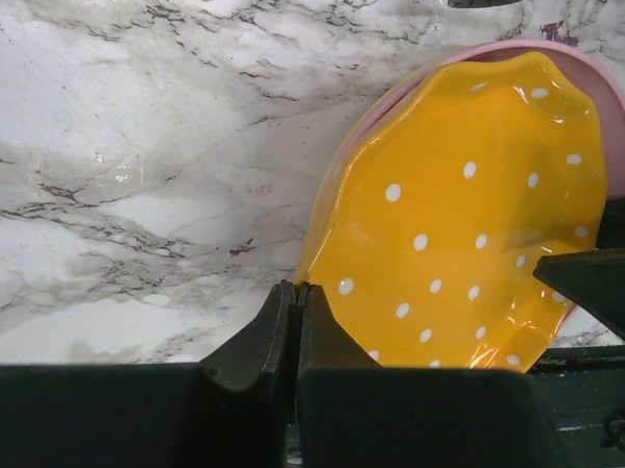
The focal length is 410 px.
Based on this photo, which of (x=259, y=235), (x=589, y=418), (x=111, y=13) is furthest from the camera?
(x=589, y=418)

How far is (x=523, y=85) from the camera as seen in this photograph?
17.9cm

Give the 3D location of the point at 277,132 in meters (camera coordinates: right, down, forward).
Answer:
(-0.017, -0.049, 0.202)

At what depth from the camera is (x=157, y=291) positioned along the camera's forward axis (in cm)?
22.0

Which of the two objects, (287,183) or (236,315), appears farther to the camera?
(236,315)

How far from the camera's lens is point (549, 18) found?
0.693ft

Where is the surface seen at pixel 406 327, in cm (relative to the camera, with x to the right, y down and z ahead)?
(4.7, 4.7, 20.4)

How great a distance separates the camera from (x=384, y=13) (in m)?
0.192

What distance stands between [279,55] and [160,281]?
0.129 meters

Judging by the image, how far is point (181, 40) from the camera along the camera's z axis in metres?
0.177

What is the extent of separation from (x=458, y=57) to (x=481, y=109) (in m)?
0.025

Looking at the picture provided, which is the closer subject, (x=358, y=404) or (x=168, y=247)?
(x=358, y=404)

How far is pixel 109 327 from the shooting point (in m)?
0.221

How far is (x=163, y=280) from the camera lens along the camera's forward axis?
218 millimetres

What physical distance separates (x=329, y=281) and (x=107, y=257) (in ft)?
0.378

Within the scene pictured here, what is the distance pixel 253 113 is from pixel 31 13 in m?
0.093

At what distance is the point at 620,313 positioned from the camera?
182 millimetres

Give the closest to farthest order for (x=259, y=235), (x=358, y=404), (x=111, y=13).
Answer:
(x=358, y=404), (x=111, y=13), (x=259, y=235)

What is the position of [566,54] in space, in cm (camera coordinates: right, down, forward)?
(11.6, -8.2, 18.6)

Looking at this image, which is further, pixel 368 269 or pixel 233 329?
pixel 233 329

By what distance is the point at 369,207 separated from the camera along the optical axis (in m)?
0.172

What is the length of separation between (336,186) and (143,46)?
0.337 ft

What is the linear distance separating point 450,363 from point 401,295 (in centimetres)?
6.7
